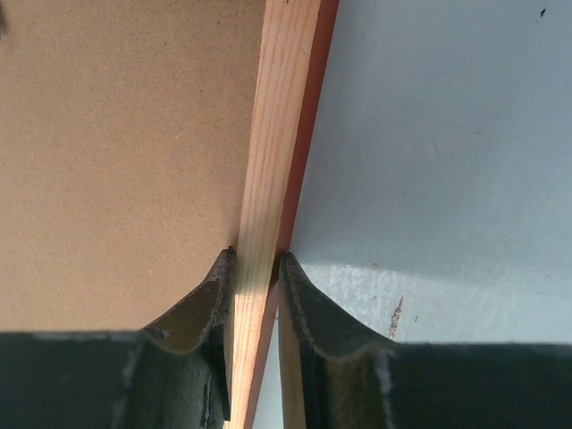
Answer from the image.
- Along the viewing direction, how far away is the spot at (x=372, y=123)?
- About 4.6 inches.
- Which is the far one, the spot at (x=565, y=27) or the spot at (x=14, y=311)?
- The spot at (x=14, y=311).
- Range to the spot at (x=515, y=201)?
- About 4.5 inches.
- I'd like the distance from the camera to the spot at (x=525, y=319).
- About 5.1 inches.
